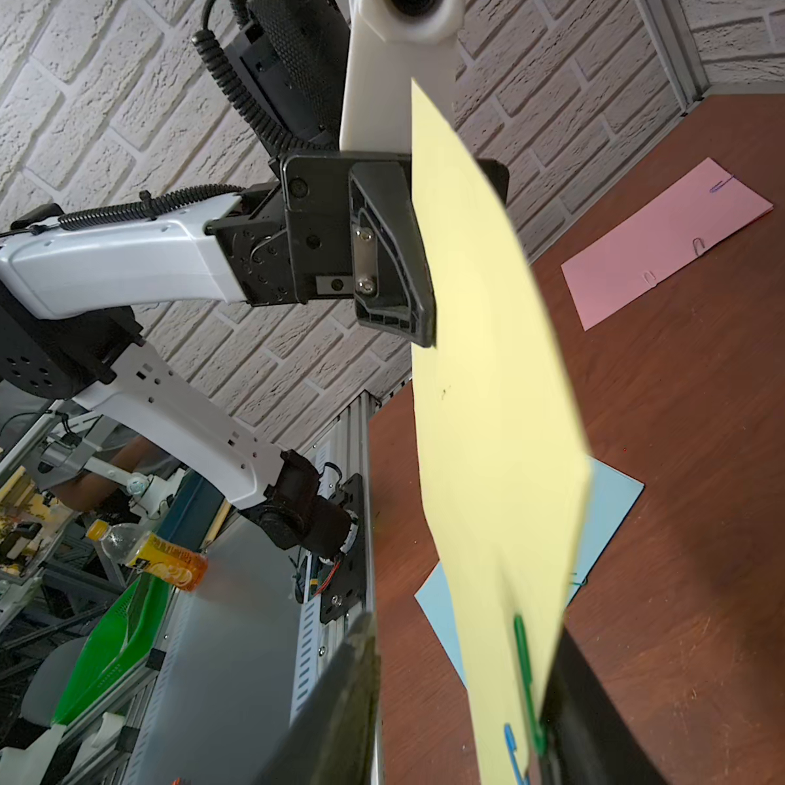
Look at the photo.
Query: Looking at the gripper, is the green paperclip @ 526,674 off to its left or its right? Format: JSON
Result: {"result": "right"}
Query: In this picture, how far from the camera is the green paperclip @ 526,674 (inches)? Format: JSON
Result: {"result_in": 2.9}
